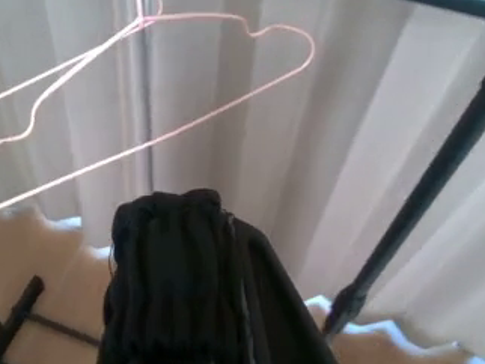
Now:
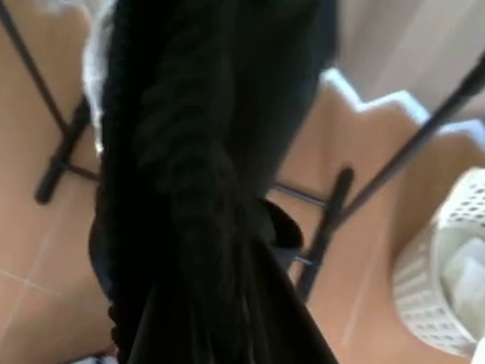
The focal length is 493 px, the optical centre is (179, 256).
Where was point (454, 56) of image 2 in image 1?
[355, 271]
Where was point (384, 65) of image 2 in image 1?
[299, 273]
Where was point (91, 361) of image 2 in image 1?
out of view
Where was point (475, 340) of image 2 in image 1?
out of view
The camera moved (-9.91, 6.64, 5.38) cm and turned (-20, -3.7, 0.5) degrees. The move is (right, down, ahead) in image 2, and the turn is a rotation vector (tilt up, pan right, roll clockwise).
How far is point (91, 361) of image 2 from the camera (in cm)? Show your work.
Same point in image 1: out of view, so can't triangulate
Depth ≈ 103.0 cm
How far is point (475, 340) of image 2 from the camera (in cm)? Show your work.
Same point in image 1: out of view, so can't triangulate
Depth ≈ 94.2 cm
